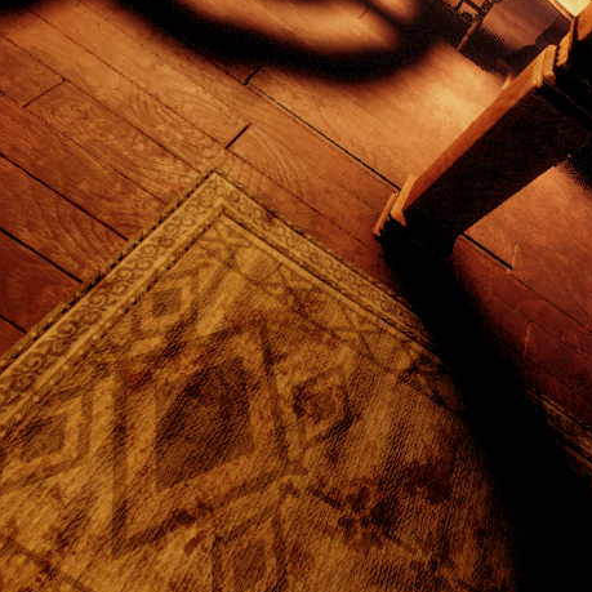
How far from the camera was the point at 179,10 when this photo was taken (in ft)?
7.75

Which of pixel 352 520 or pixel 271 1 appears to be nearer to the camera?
pixel 352 520

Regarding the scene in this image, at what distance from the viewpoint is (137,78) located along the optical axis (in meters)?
2.05

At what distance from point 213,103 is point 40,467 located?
180 centimetres

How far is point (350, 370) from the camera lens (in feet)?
5.99

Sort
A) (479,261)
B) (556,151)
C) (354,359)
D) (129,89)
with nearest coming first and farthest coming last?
(556,151)
(354,359)
(129,89)
(479,261)

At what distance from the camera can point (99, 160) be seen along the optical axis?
5.92ft

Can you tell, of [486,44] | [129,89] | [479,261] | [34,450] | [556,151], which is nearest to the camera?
[34,450]

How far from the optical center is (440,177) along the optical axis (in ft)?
5.94

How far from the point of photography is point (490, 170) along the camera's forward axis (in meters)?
1.67

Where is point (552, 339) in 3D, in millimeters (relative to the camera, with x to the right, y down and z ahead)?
(1506, 246, 2417)

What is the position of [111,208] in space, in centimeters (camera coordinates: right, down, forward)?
(-78, -38, 174)

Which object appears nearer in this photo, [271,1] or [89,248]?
[89,248]

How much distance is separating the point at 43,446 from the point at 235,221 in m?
1.10

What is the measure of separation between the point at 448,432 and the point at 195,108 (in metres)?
2.01

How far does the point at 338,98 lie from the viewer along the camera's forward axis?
2.58m

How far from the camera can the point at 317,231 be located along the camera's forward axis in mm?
2095

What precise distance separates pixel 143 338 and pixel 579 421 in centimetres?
221

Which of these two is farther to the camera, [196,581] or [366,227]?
[366,227]

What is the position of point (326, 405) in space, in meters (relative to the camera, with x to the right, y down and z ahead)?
(0.13, 0.43, 1.73)

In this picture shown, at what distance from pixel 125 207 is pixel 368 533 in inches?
63.0

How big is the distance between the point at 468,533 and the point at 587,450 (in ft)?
2.95

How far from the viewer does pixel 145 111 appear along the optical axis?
78.4 inches
